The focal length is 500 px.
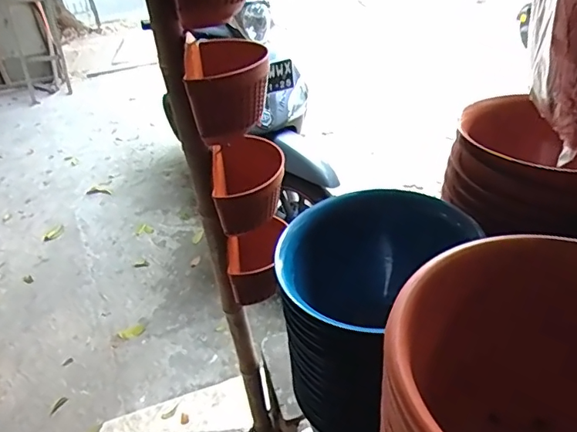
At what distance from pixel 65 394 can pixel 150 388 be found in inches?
10.81

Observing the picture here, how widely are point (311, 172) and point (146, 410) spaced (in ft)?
3.06

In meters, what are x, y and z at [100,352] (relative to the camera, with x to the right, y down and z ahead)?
(-0.680, 0.496, 1.820)

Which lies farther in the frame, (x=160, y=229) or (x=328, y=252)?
(x=160, y=229)

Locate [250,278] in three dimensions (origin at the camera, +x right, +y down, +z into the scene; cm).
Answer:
(-7.3, 12.0, 96.3)

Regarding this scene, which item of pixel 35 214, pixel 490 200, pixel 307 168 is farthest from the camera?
pixel 35 214

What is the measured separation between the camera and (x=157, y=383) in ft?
5.52

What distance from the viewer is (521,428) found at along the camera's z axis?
0.58 m

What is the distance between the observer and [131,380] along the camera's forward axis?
5.555 ft

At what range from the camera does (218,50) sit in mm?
841

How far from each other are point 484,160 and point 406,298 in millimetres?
441

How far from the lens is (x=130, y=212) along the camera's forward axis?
249.9 centimetres

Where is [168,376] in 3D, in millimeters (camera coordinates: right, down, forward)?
(-405, 543, 1696)

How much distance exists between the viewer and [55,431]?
1.54 meters

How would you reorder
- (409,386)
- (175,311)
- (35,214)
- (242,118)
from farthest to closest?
(35,214), (175,311), (242,118), (409,386)

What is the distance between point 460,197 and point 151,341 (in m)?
1.33

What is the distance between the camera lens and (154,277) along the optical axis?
83.03 inches

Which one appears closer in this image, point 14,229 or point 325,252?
point 325,252

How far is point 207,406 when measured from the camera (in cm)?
158.9

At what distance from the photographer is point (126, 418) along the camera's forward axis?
5.151ft

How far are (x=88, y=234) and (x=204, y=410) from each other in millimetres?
1129

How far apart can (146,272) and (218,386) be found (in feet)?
2.30
